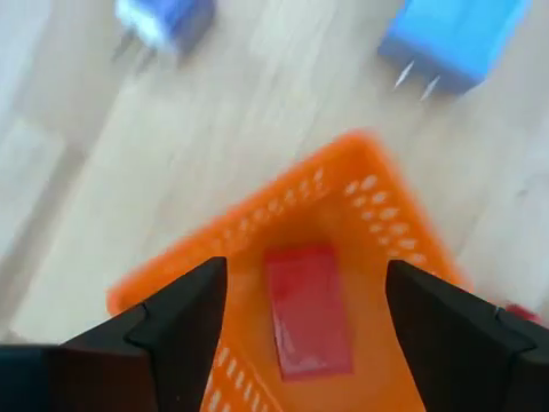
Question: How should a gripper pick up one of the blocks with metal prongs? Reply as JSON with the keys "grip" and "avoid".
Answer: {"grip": "hold the block by the sides of its body", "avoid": "squeezing or bending the metal prongs"}

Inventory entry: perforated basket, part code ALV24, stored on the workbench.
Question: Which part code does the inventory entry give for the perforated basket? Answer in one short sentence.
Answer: The part code is ALV24.

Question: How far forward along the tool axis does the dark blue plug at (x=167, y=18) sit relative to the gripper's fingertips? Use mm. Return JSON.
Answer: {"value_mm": 76}

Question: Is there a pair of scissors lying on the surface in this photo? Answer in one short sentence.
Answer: No, there are no scissors on the surface.

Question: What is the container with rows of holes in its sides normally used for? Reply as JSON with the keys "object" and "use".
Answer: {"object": "basket", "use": "holding and sorting small items"}

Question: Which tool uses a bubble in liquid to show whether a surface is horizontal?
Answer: A spirit level

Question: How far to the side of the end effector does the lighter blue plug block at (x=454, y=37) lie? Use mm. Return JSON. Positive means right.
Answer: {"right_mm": 65}

